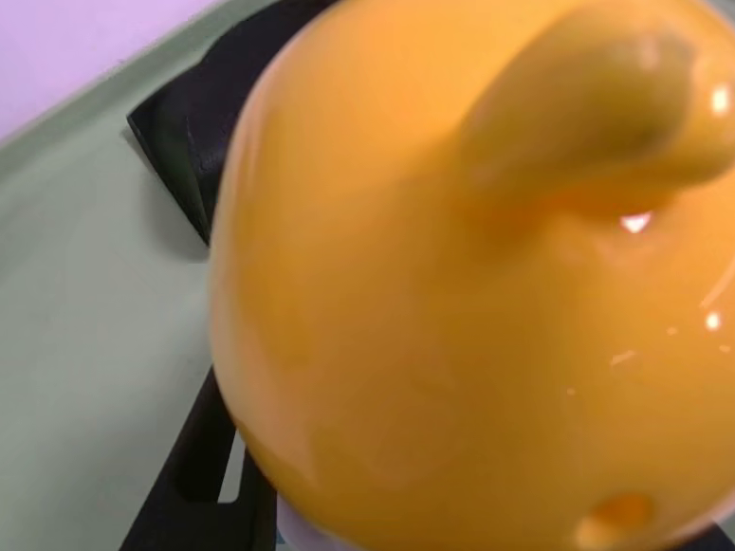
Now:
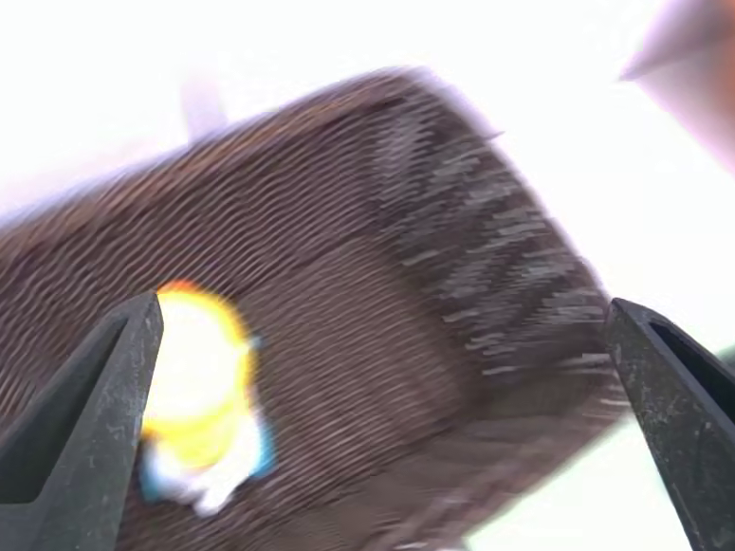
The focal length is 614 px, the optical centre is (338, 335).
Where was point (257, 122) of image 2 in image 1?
out of view
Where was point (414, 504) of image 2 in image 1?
out of view
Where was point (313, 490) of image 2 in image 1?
out of view
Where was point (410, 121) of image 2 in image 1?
out of view
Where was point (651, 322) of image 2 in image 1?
on the gripper
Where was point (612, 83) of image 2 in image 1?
out of view
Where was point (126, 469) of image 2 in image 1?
on the gripper
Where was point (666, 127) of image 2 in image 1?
out of view
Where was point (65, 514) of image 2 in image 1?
on the gripper
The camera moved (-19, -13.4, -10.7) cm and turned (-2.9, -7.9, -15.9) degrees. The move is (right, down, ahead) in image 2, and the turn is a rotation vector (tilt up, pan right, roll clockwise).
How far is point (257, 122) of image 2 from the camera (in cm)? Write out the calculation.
Match in image 1: out of view, so can't triangulate
Depth ≈ 28.5 cm
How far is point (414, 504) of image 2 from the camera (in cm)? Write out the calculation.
Match in image 1: out of view, so can't triangulate
Depth ≈ 24.0 cm
